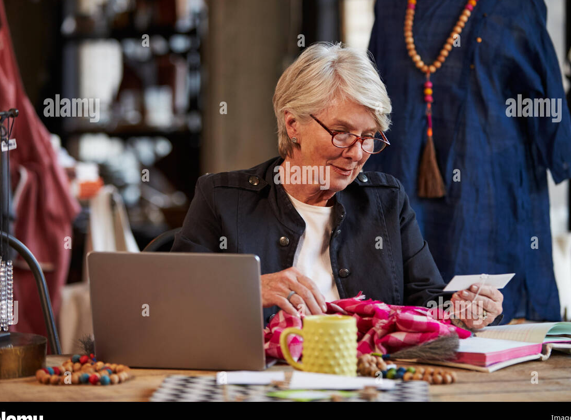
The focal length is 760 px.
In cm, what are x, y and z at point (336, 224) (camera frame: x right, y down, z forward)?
(13, 4, 194)

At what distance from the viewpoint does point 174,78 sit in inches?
215

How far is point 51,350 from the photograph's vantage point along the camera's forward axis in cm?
193

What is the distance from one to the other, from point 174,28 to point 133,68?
0.44m

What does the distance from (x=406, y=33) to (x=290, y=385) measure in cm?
152

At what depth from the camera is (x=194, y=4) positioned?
18.0 feet

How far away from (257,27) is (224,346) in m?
3.60

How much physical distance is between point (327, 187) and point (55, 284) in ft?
6.36

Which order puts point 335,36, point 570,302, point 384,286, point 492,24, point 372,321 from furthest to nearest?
point 335,36, point 570,302, point 492,24, point 384,286, point 372,321

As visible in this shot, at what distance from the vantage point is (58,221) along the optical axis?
11.3ft

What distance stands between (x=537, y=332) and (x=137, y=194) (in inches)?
171

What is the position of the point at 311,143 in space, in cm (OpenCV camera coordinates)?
(6, -16, 189)

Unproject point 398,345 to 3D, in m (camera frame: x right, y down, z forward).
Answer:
(0.22, 0.26, 1.47)

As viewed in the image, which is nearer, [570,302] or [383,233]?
[383,233]

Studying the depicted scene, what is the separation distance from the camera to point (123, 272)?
52.1 inches

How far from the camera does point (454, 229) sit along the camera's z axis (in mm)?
2352

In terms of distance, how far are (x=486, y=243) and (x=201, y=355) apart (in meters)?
1.29

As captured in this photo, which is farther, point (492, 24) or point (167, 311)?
point (492, 24)

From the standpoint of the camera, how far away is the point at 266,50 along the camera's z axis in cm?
464

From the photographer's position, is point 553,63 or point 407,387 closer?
point 407,387

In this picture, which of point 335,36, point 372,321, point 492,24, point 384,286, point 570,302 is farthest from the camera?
point 335,36

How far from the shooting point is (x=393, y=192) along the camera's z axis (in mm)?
2013

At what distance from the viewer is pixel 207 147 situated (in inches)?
193
